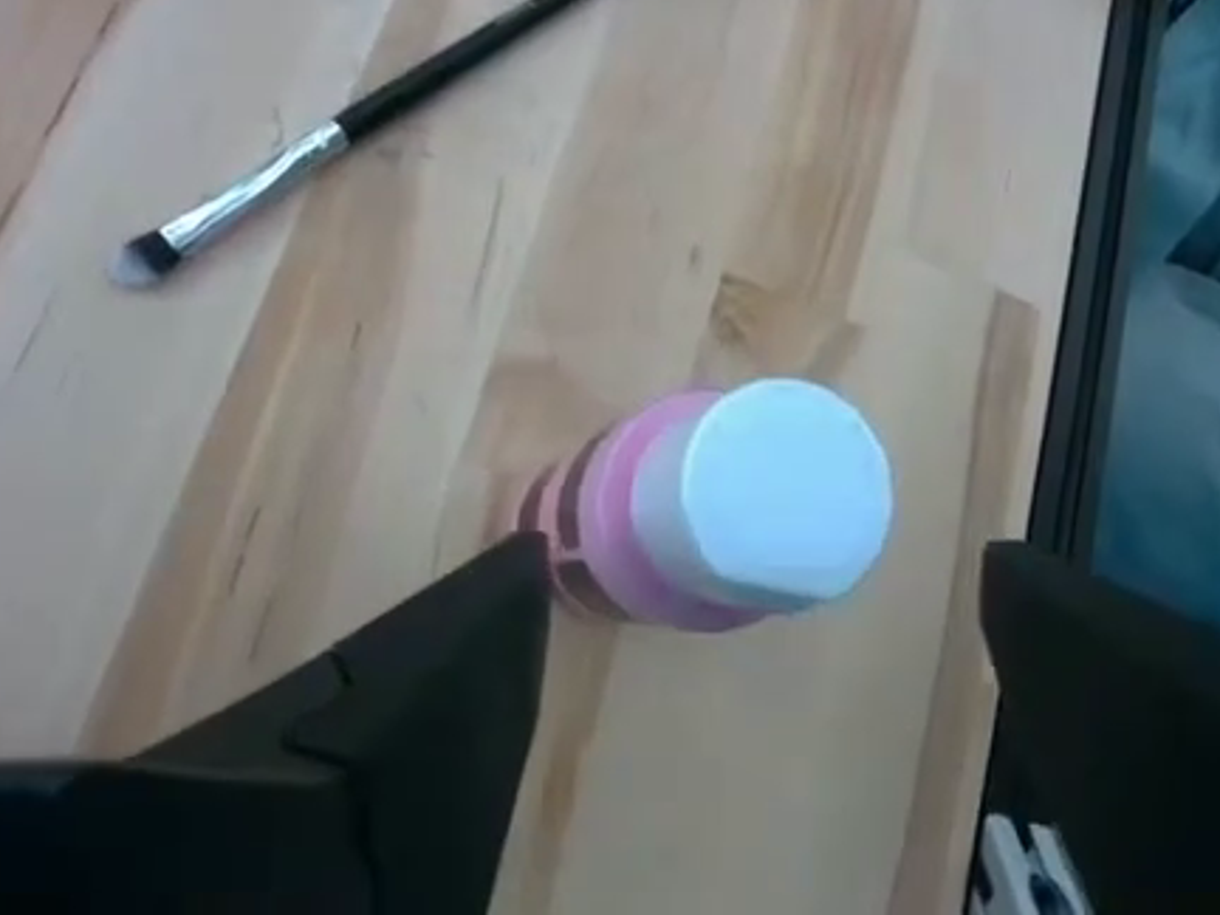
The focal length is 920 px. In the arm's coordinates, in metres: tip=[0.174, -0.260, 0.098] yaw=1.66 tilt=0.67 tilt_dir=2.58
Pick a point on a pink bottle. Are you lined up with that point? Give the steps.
Pink bottle: pixel (707, 504)
Going straight down, the gripper lands at: (770, 575)
Error right in the picture: about -0.005 m
Error up in the picture: about 0.009 m
Picture right, in the arm's axes = (cos(yaw), sin(yaw)) = (cos(1.66), sin(1.66)) = (-0.089, 0.996)
Picture up, in the arm's axes = (-sin(yaw), cos(yaw)) = (-0.996, -0.089)
Move = error right * picture right + error up * picture up = -0.005 * (-0.089, 0.996) + 0.009 * (-0.996, -0.089) = (-0.009, -0.006) m
New position = tip + move = (0.174, -0.260) + (-0.009, -0.006) = (0.165, -0.266) m
Distance to move = sqrt((-0.009)^2 + (-0.006)^2) = 0.011 m
Lined up (within 0.02 m)? 0.011 < 0.02, so yes
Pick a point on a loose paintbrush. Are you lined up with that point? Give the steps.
Loose paintbrush: pixel (399, 97)
Going straight down, the gripper lands at: (770, 575)
Error right in the picture: about -0.034 m
Error up in the picture: about 0.100 m
Picture right, in the arm's axes = (cos(yaw), sin(yaw)) = (cos(1.66), sin(1.66)) = (-0.089, 0.996)
Picture up, in the arm's axes = (-sin(yaw), cos(yaw)) = (-0.996, -0.089)
Move = error right * picture right + error up * picture up = -0.034 * (-0.089, 0.996) + 0.100 * (-0.996, -0.089) = (-0.097, -0.043) m
New position = tip + move = (0.174, -0.260) + (-0.097, -0.043) = (0.077, -0.303) m
Distance to move = sqrt((-0.097)^2 + (-0.043)^2) = 0.106 m
Lined up (within 0.02 m)? 0.106 >= 0.02, so no
